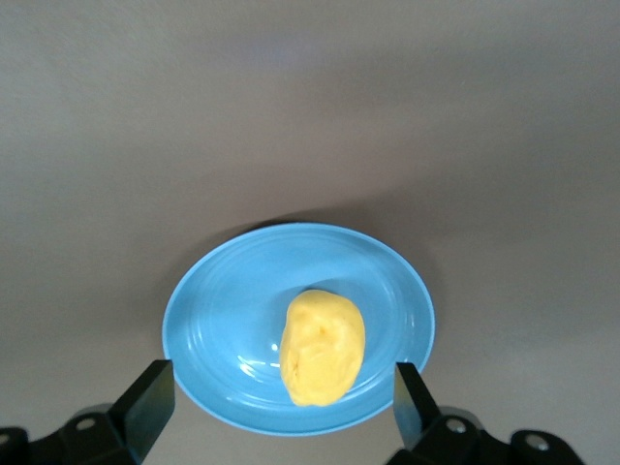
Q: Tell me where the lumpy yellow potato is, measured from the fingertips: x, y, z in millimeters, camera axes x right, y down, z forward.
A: 18, 9, 84
